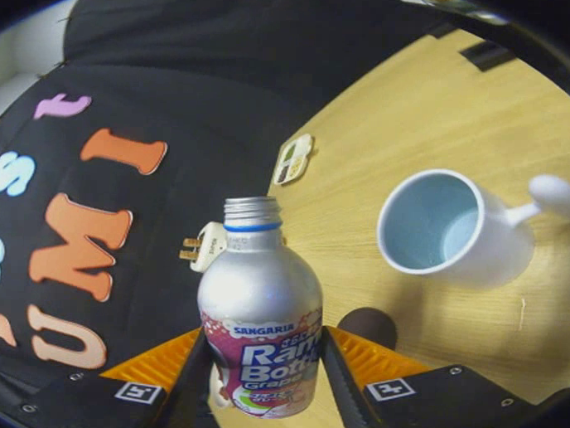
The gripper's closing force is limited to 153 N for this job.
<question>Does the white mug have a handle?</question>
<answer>Yes, it does.</answer>
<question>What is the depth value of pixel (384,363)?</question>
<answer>0.088 m.</answer>
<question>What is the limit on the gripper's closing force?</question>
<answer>153 N</answer>
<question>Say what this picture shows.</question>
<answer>A gripper is holding a metallic grape drink bottle near a white mug on a wooden surface, with colourful letters on a black background to the left.</answer>
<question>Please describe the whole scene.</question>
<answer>A gripper with black and orange fingers holds a silver and purple Sangaria bottle with no cap on it. Behind it are a light wooden surface with a white mug and a few small items, including what looks like a white plug with metal prongs. On the left is a black surface with colourful cut-out letters on it.</answer>
